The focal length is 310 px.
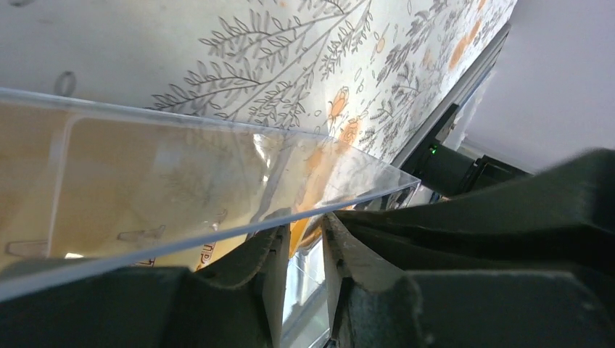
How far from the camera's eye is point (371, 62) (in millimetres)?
198

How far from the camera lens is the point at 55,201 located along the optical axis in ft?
0.271

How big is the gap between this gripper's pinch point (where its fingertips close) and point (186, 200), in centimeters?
5.5

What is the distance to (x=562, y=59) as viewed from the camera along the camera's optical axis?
51.8 cm

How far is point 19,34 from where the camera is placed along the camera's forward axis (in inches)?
2.58

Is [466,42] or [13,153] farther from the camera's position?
[466,42]

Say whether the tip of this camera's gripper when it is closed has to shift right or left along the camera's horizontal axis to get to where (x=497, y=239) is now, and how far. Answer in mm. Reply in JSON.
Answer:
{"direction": "right", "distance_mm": 56}

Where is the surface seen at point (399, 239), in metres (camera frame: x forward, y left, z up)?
(0.121, -0.035, -0.024)

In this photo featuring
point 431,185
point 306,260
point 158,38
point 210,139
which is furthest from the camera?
point 431,185

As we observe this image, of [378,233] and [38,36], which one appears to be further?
[378,233]

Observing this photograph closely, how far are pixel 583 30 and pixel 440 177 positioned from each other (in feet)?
1.127

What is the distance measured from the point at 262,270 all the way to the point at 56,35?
0.237ft

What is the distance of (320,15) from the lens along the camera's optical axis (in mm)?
137

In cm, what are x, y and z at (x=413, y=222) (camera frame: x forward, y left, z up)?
(11.9, -4.0, -1.7)

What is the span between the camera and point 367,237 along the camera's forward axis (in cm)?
13.0

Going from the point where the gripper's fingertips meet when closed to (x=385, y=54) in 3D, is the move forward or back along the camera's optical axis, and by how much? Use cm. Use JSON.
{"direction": "forward", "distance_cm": 5.8}

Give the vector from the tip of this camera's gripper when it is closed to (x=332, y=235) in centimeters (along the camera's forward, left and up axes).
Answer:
(-4.1, -1.0, -0.2)

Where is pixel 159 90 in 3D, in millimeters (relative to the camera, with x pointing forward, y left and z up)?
(96, 46, 27)

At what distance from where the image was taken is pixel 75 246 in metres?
0.090

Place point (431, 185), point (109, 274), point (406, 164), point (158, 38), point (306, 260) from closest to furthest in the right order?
point (109, 274) < point (158, 38) < point (306, 260) < point (406, 164) < point (431, 185)

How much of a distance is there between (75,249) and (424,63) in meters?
0.285

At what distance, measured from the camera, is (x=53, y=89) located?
7.4cm

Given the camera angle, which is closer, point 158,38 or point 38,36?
point 38,36

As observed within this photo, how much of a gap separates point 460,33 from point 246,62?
0.291 meters

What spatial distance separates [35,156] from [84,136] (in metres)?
0.012

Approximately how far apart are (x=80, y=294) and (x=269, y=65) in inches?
4.42

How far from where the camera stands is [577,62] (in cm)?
50.8
